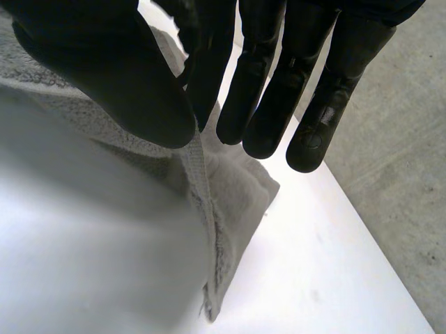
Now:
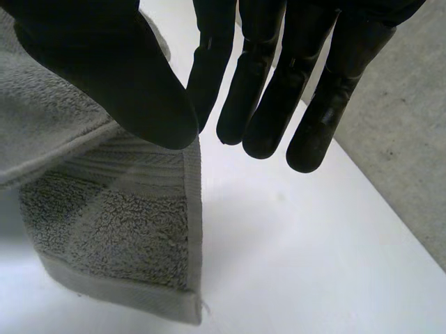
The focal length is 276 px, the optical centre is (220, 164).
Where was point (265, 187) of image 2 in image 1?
[298, 280]
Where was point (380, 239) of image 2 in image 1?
out of view
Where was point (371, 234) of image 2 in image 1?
out of view
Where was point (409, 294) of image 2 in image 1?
out of view
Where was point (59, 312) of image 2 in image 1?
out of view
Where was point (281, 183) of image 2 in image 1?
[315, 276]
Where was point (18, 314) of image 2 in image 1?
out of view
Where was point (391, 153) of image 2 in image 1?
[433, 257]
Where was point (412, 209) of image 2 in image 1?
out of view
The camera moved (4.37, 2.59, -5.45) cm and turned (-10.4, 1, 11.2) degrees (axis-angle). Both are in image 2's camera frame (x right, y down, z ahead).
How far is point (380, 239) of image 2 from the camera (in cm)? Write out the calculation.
In image 1: out of view, so can't triangulate
Depth by eye: about 51.3 cm
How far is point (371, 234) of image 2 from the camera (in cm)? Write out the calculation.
In image 1: out of view, so can't triangulate
Depth by eye: about 50.3 cm
